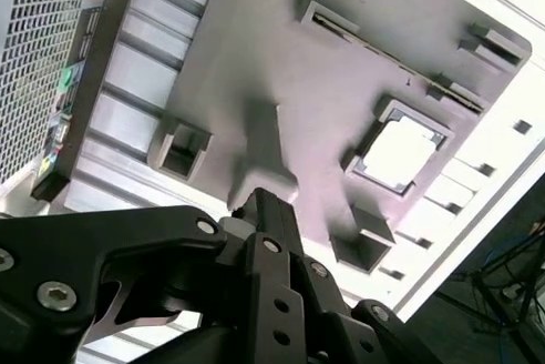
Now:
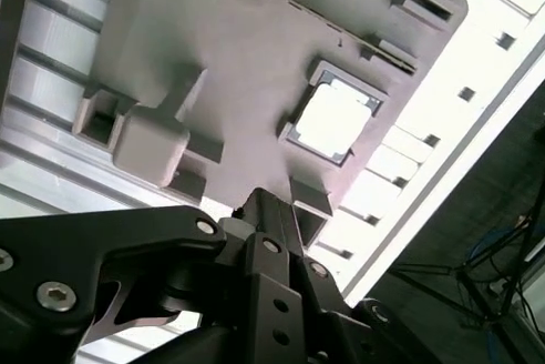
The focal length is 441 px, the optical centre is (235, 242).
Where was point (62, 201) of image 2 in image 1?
hidden
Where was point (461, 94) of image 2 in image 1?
[516, 127]
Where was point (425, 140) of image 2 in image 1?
[480, 169]
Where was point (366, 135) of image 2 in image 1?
[428, 167]
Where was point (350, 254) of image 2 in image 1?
[401, 275]
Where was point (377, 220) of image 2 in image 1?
[429, 243]
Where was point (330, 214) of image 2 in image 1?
[393, 241]
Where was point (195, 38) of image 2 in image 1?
[271, 76]
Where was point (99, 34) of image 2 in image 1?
[178, 72]
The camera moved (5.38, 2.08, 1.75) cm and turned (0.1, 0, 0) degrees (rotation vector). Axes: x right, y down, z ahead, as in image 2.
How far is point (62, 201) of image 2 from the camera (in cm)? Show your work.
Match in image 1: hidden, so can't triangulate
Depth by eye ≈ 37.9 cm
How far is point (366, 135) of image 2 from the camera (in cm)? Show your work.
Match in image 1: (428, 167)
Lens distortion: small
Corrected for the turn = (428, 167) rotated by (-0.1, 0, 0) degrees = (428, 168)
Shift in x = 428 - 366 = 62 px
Pixels from centre = 428 - 235 = 193 px
Depth = (focal length · move right - pixels from centre · move ahead) / shift = (441 · 5.38 - 193 · 1.75) / 62 = (2372.58 - 337.75) / 62 = 2034.83 / 62 = 32.8 cm
